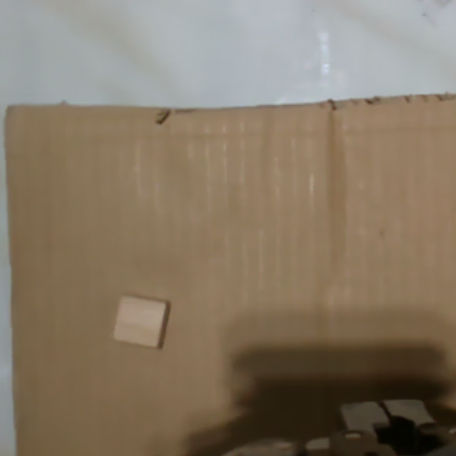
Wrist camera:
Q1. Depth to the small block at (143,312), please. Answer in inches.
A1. approximately 12.0 inches

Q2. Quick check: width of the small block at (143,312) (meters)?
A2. approximately 0.022 meters

